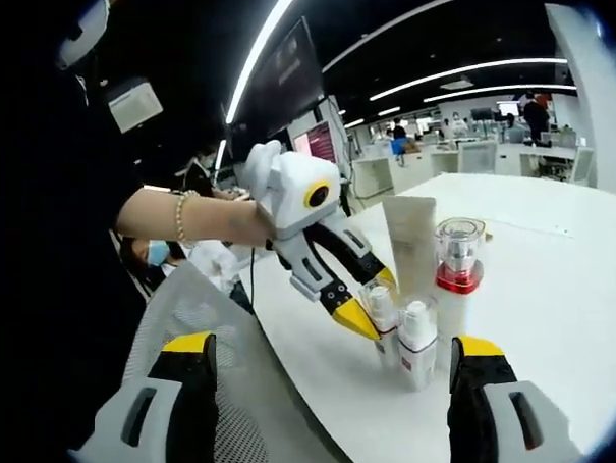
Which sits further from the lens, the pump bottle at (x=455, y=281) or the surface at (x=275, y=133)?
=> the surface at (x=275, y=133)
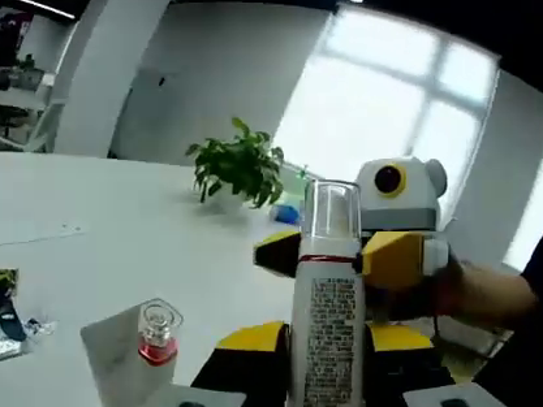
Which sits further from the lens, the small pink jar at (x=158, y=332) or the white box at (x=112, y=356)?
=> the small pink jar
